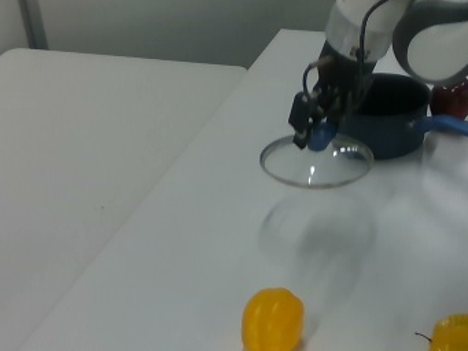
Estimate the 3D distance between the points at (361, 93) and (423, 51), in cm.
27.3
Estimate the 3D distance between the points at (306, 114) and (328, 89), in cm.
4.4
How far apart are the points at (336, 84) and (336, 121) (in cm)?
12.2
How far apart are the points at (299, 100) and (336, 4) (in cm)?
13.6
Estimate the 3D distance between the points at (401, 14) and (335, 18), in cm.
8.2
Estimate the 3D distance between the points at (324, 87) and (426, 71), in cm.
19.8
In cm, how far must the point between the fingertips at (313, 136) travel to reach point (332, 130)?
3.3
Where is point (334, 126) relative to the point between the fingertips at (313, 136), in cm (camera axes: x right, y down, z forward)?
3.1, -1.5, 0.5
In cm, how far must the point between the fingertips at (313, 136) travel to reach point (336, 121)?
4.0
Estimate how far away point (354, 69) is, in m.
1.088
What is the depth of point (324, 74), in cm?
111.3
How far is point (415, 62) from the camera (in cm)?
94.7
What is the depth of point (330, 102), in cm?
114.7
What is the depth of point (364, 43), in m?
1.048
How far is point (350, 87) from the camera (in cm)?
111.2
